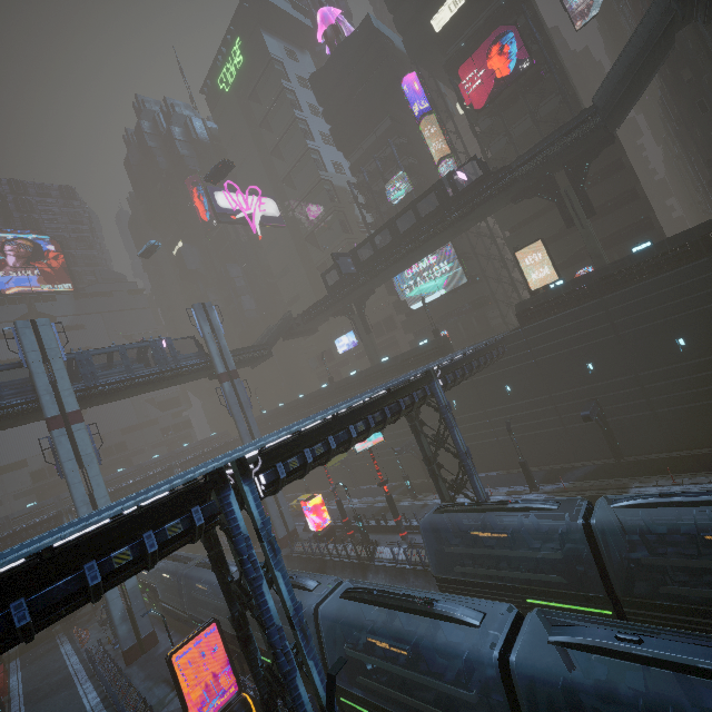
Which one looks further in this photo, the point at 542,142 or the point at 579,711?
the point at 542,142

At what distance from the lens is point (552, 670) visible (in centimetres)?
1004

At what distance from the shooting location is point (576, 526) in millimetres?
20281

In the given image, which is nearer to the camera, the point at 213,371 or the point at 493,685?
the point at 493,685

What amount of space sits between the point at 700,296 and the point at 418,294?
28.7 m

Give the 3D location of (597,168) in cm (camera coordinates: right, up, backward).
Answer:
(2294, 1777, -3375)

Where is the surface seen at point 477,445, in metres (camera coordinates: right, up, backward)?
(11.96, -8.79, -34.94)

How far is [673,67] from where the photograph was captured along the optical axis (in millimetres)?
31125

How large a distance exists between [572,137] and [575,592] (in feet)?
94.4

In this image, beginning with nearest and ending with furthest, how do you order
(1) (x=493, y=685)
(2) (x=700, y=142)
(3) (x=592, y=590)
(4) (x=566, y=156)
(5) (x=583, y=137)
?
(1) (x=493, y=685)
(3) (x=592, y=590)
(5) (x=583, y=137)
(4) (x=566, y=156)
(2) (x=700, y=142)

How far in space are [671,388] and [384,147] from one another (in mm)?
42632

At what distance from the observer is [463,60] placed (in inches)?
1527

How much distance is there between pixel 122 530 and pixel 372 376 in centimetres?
3447

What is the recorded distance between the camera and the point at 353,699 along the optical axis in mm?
13539

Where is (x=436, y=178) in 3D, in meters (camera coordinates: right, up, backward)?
(11.30, 24.86, -49.88)

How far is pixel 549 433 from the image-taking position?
3036 cm

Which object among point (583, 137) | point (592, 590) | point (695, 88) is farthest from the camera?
point (695, 88)

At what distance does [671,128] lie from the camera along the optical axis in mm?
42219

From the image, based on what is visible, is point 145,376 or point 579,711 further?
point 145,376

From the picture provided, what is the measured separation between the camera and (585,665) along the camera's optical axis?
9305mm

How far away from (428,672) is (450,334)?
38125mm

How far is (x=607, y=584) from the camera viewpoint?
1349cm

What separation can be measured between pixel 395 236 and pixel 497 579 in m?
30.6
